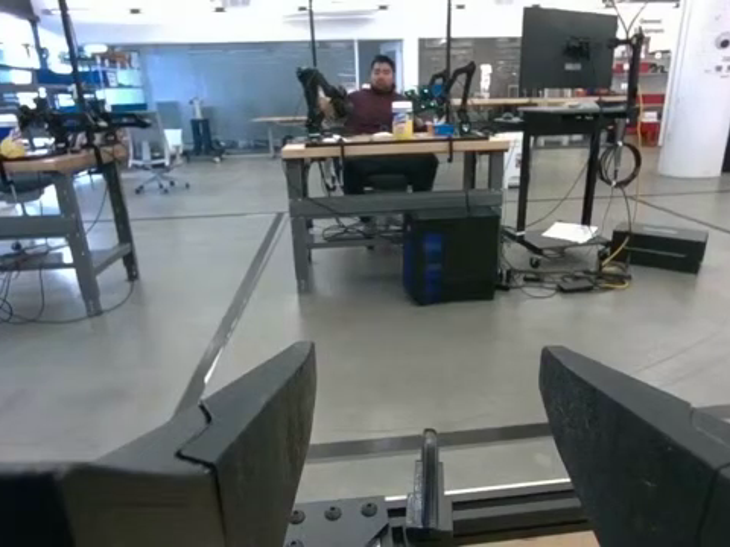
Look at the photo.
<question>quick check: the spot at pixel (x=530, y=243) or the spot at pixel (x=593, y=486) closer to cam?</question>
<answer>The spot at pixel (x=593, y=486) is the nearer one.</answer>
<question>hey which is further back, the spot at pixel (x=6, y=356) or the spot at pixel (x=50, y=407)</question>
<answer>My answer is the spot at pixel (x=6, y=356).</answer>
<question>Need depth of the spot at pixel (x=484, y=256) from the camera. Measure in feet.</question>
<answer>About 7.3 feet from the camera.</answer>
